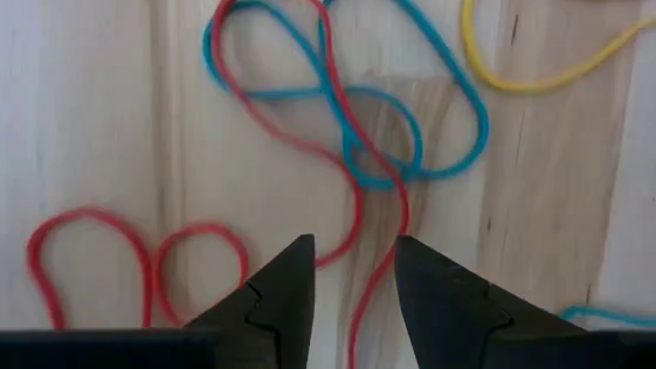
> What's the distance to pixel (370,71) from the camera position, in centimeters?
11.0 centimeters or so.
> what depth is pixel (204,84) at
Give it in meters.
The camera is 0.107 meters from pixel (204,84).
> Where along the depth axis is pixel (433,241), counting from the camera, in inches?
Its depth is about 4.7 inches.
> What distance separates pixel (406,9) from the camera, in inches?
I'd say 4.2 inches.
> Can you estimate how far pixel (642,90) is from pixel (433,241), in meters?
That's roughly 0.078 meters.
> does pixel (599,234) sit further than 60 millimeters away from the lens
Yes.
